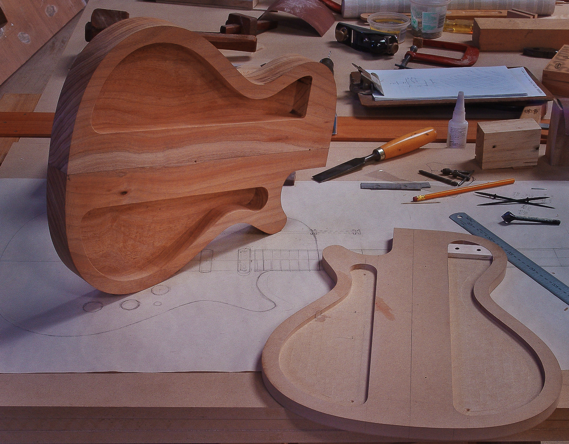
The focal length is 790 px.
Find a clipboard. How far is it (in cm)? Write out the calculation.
Pixel: (468, 100)
Opposite edges: (358, 97), (553, 95)
Span in pixels = √((553 − 358)² + (97 − 95)²) = 195 px
Real span ≈ 35.1 cm
Distance = focal length × real span ÷ span in pixels = 790 × 35.1 ÷ 195 = 142.2 cm
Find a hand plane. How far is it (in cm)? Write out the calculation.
Pixel: (366, 39)
Opposite edges: (335, 31), (398, 48)
Span in pixels = √((398 − 335)² + (48 − 31)²) = 65 px
Real span ≈ 14.0 cm
Distance = focal length × real span ÷ span in pixels = 790 × 14.0 ÷ 65 = 170.2 cm
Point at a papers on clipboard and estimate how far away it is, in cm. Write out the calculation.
Pixel: (455, 83)
Opposite edges: (369, 71), (534, 82)
Span in pixels = √((534 − 369)² + (82 − 71)²) = 165 px
Real span ≈ 31.1 cm
Distance = focal length × real span ÷ span in pixels = 790 × 31.1 ÷ 165 = 148.9 cm
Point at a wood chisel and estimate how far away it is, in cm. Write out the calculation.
Pixel: (382, 153)
Opposite edges: (313, 179), (435, 131)
Span in pixels = √((435 − 313)² + (179 − 131)²) = 131 px
Real span ≈ 21.5 cm
Distance = focal length × real span ÷ span in pixels = 790 × 21.5 ÷ 131 = 129.7 cm
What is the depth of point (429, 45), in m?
1.765
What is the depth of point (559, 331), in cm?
97.9
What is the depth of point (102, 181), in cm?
96.9
